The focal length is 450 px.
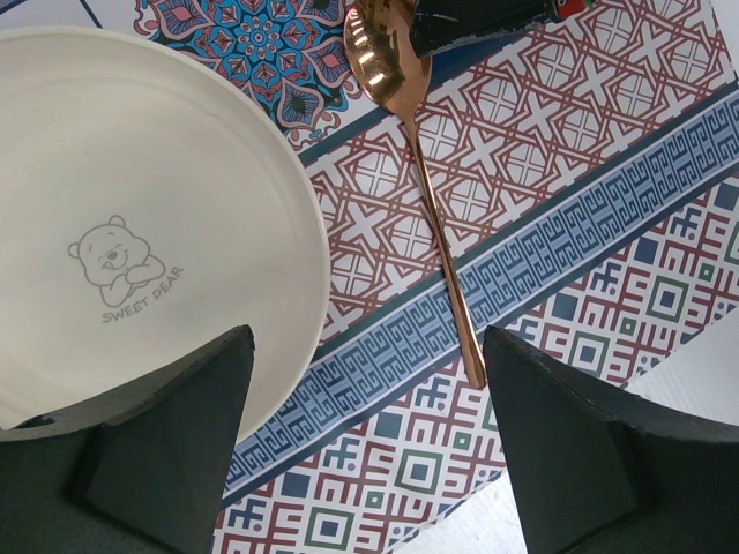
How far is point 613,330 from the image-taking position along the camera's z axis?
274mm

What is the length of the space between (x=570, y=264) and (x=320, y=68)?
17.5 centimetres

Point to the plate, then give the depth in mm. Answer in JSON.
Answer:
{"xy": [139, 208], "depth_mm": 213}

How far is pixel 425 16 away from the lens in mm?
195

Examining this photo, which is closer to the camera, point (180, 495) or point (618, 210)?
point (180, 495)

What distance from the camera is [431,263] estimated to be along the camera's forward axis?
9.72 inches

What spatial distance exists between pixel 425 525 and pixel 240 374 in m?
0.194

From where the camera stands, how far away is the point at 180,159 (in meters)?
0.212

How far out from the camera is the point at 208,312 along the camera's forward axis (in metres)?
0.225

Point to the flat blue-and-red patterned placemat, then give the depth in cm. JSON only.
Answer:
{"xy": [577, 231], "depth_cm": 26.0}

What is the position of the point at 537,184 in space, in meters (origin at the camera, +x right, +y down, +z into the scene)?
(0.092, -0.056, 0.252)

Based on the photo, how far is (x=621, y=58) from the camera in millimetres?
249

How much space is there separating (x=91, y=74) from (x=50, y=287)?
99 millimetres

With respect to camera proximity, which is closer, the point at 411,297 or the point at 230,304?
the point at 230,304

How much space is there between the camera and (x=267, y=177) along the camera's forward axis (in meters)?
0.216

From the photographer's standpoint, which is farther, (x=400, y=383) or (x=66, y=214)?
(x=400, y=383)

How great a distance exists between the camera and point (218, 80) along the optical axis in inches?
7.41

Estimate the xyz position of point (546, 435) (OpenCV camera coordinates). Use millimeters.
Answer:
(37, 32, 97)

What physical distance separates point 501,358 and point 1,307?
223 millimetres
